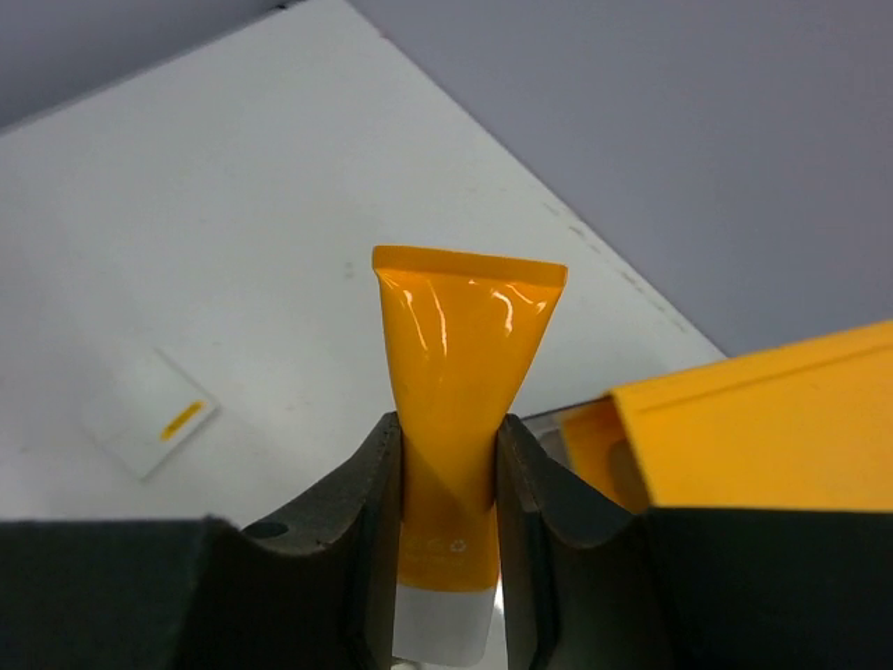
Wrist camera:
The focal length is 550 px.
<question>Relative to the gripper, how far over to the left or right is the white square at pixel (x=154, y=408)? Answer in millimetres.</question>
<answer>About 231mm to the left.</answer>
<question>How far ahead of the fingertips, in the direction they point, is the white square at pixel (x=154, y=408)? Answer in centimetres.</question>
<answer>About 16.4cm, forward only.</answer>
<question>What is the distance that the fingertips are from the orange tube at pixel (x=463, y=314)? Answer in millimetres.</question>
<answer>43mm in a straight line.</answer>
